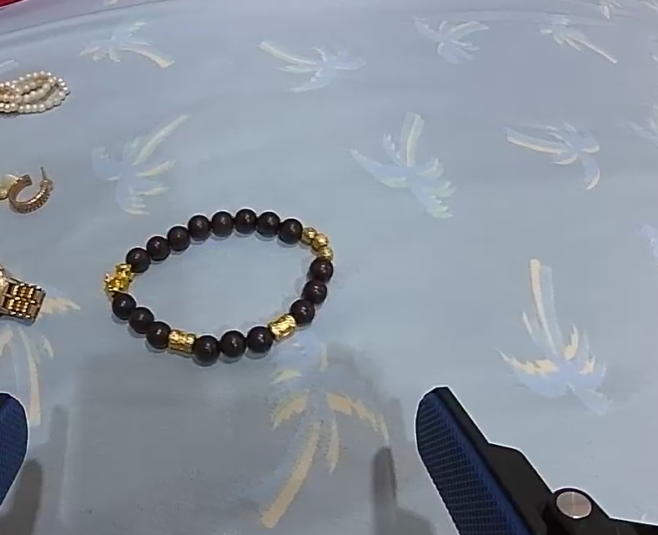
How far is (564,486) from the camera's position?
13.9 centimetres

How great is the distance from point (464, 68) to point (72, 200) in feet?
0.64

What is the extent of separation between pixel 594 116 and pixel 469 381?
16.6 cm

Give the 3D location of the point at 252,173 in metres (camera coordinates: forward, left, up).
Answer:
(0.193, 0.029, 0.036)

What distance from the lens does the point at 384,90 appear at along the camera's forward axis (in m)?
0.23

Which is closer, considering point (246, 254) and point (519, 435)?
point (519, 435)

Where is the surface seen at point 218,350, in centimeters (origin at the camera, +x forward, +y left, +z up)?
(15.1, 3.2, -2.5)

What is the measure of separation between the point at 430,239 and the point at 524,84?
120 millimetres

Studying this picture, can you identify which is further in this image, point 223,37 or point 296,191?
point 223,37

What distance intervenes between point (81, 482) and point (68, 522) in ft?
0.04

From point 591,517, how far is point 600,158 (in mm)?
190

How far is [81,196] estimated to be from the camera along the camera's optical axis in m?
0.18

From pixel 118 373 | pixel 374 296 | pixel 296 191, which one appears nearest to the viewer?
pixel 118 373

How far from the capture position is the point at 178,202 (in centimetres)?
18.2

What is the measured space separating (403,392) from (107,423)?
3.48 inches

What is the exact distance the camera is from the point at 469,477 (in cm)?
9.2

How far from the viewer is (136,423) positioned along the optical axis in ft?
0.46

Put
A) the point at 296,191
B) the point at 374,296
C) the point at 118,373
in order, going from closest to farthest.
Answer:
the point at 118,373 → the point at 374,296 → the point at 296,191

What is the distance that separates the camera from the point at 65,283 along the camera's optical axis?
0.16 metres

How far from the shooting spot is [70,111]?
0.21 m

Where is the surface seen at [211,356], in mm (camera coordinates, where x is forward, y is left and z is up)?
(150, 34, -27)

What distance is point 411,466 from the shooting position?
0.460 ft

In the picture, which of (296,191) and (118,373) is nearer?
(118,373)
